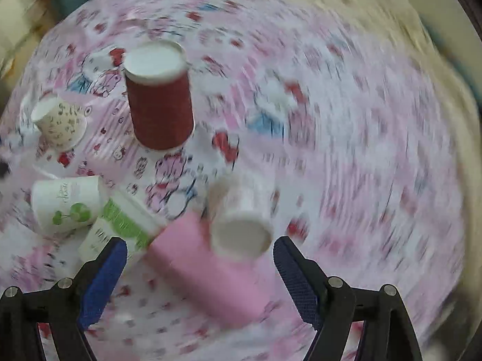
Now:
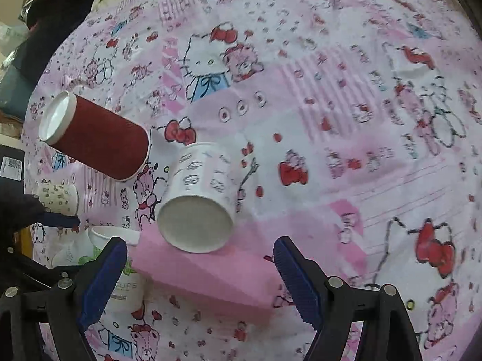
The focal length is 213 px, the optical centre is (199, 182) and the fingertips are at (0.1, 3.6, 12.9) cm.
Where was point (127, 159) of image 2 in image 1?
[172, 138]
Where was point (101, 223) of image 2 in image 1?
[102, 176]
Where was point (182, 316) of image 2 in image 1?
[153, 301]
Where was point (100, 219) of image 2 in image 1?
[102, 171]
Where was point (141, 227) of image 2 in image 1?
[150, 203]
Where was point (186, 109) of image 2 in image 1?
[240, 131]
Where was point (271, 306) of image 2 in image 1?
[257, 316]
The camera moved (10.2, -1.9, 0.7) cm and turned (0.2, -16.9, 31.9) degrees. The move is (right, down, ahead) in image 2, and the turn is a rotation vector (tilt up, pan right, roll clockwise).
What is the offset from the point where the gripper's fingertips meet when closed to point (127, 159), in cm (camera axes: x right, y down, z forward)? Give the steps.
Match in image 1: (172, 138)
Lens distortion: small
Corrected for the turn = (172, 138) rotated by (-0.2, 16.9, -31.9) degrees = (213, 143)
Shift in x = 213 - 127 = 86 px
Pixels from centre = 213 - 199 = 14 px
Depth = (focal length * move right - pixels from centre * move ahead) / shift = (213 * 10.2 - 14 * 0.7) / 86 = (2172.6 - 9.8) / 86 = 2162.8 / 86 = 25.1 cm
Right of the camera ~ -8.9 cm
Down from the camera ~ -2.8 cm
From the fingertips = (right, down, depth) - fingertips = (-8.9, -2.8, 25.1) - (0.1, 3.6, 12.9) = (-9.0, -6.4, 12.2) cm
Between the fingers? no
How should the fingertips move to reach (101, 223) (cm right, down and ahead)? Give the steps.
Match in image 1: (102, 176)
Lens distortion: noticeable, but triangulation still works here
Corrected for the turn = (102, 176) rotated by (-0.2, 16.9, -31.9) degrees = (178, 209)
Shift in x = 178 - 101 = 77 px
Pixels from centre = 178 - 199 = -21 px
Depth = (focal length * move right - pixels from centre * move ahead) / shift = (213 * 10.2 - (-21) * 0.7) / 77 = (2172.6 - (-14.7)) / 77 = 2187.3 / 77 = 28.4 cm
Right of the camera ~ -14.4 cm
Down from the camera ~ 6.0 cm
From the fingertips = (right, down, depth) - fingertips = (-14.4, 6.0, 28.4) - (0.1, 3.6, 12.9) = (-14.5, 2.4, 15.5) cm
Between the fingers? no
